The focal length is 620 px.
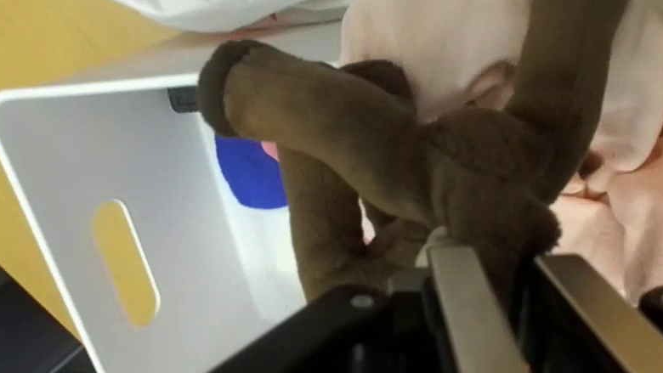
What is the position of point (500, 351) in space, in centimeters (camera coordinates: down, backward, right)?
(2.5, -9.6, 2.6)

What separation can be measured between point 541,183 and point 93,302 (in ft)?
1.177

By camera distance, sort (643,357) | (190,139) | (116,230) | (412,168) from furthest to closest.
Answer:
(116,230), (190,139), (412,168), (643,357)

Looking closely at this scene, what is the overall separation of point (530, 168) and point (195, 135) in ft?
1.298

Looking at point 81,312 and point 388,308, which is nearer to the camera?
point 388,308

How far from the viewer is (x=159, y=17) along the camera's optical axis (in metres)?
0.335

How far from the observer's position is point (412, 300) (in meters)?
0.127

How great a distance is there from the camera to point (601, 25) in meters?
0.145

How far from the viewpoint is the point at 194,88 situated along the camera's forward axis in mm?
441

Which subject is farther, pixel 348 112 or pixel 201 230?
pixel 201 230

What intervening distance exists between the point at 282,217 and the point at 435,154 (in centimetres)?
38.2

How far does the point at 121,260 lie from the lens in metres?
0.609

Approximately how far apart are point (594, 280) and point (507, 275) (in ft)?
0.060

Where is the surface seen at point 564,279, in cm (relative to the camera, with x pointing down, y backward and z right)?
(1.9, -12.7, 4.8)

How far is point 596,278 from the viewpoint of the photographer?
0.121m

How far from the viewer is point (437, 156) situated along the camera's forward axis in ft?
0.463

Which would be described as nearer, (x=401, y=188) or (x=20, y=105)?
(x=401, y=188)

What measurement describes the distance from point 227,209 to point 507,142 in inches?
16.56

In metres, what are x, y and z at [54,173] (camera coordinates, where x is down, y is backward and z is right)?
(-0.008, -0.394, -0.170)

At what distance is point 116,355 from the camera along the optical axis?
0.442 meters

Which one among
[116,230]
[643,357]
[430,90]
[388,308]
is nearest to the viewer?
[643,357]

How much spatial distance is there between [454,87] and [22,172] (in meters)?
0.293

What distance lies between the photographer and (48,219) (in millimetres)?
392
